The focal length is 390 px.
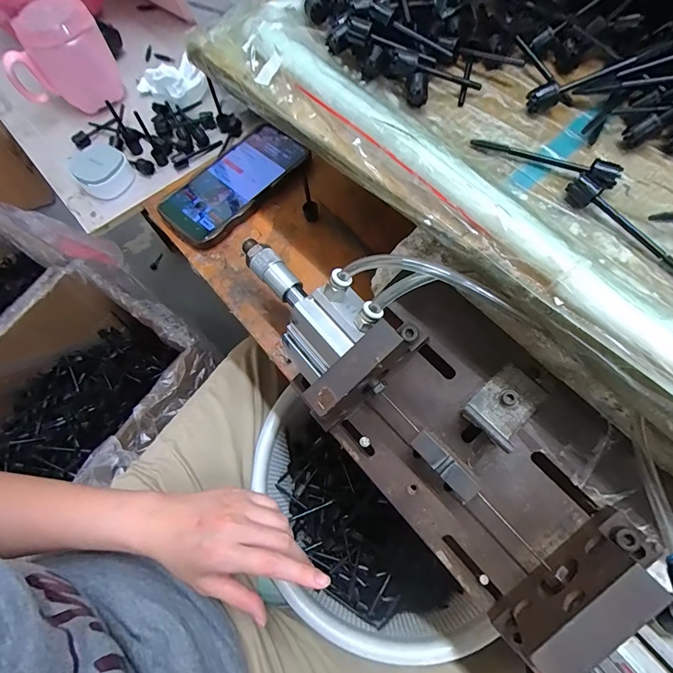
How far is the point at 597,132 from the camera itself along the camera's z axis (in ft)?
0.812

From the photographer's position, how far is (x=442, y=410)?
0.941ft

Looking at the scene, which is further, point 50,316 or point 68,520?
point 50,316

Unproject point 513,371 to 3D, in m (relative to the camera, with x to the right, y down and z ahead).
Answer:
(0.125, 0.024, 0.273)

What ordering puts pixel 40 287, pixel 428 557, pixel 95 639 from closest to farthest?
pixel 95 639, pixel 428 557, pixel 40 287

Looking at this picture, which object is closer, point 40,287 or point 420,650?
point 420,650

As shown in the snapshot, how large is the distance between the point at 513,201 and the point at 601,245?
0.055 meters

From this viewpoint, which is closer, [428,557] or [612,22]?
[612,22]

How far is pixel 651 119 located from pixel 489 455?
0.232 meters

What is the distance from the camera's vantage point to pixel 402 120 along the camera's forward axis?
0.249m

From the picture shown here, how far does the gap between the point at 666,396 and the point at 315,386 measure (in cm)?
18.1

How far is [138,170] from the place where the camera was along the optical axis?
0.440 meters

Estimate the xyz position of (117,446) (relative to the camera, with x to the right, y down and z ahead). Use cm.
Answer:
(-33.2, 16.6, 58.7)

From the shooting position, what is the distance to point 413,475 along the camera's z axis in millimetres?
285

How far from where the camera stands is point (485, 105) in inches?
10.60

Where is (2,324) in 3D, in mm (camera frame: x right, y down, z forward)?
(-578, -20, 673)

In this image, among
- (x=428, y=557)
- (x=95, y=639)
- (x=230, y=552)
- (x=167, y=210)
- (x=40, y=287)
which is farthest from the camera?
(x=40, y=287)

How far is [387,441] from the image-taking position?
295mm

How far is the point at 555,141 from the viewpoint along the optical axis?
0.251m

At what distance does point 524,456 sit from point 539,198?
0.554 feet

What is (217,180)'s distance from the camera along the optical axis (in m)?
0.414

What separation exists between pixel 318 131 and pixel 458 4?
0.146m

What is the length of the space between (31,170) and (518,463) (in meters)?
1.558
